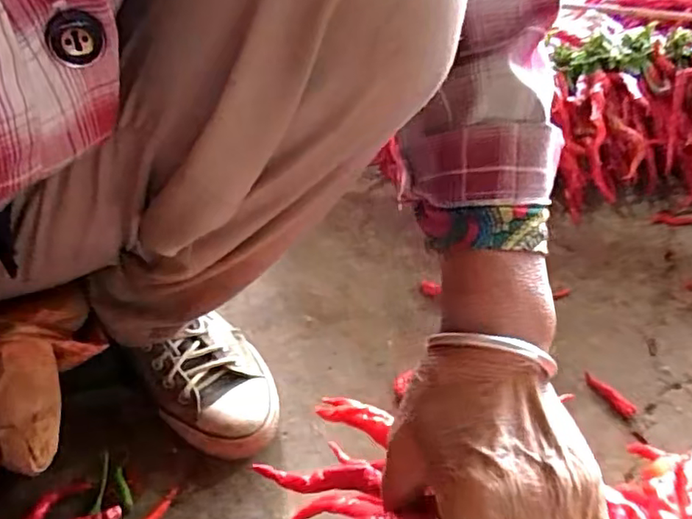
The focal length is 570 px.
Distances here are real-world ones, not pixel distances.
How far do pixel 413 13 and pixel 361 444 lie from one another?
35.2 cm

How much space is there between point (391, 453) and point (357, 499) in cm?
11.4

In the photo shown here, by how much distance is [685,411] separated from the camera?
53.0cm

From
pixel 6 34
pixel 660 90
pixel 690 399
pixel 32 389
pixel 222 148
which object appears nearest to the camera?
pixel 6 34

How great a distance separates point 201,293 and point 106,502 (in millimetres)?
174

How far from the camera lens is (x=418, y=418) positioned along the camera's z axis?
0.271 meters

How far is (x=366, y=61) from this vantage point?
19.4 cm

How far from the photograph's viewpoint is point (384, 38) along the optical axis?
19.1 cm

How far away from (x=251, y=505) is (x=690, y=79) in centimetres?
65.9

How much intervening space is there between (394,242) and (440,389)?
1.313 feet

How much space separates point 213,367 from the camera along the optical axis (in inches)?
17.47

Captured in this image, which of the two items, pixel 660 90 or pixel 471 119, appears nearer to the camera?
pixel 471 119

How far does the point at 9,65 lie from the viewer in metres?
0.141

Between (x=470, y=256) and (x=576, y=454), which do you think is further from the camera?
(x=470, y=256)

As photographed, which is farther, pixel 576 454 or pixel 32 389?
pixel 32 389

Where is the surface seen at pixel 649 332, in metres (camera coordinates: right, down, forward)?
(0.295, 0.073, 0.588)

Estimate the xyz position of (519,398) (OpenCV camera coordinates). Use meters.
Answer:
(0.079, 0.064, 0.266)

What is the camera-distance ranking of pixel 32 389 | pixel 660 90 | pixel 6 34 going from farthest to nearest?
1. pixel 660 90
2. pixel 32 389
3. pixel 6 34

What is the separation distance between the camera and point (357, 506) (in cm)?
37.3

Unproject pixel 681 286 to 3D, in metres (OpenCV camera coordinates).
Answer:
(0.351, 0.030, 0.642)

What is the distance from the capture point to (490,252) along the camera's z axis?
0.930 feet

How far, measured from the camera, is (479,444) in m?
0.249

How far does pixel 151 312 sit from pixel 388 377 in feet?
0.729
